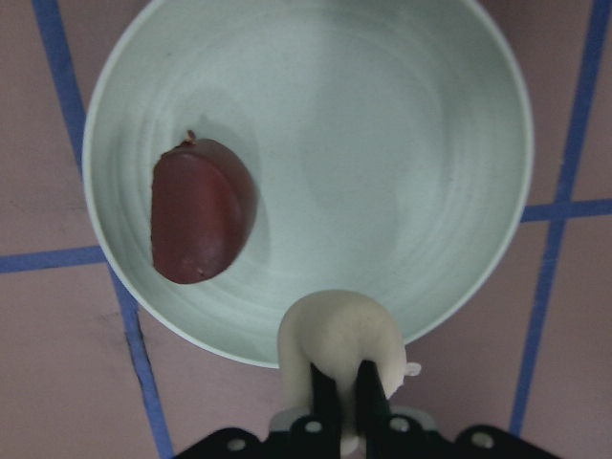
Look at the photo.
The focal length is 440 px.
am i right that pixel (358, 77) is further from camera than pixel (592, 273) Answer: no
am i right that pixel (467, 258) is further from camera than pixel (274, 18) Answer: yes
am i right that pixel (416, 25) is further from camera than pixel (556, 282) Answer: no
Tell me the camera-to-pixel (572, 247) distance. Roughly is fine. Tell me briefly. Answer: Approximately 252 mm.
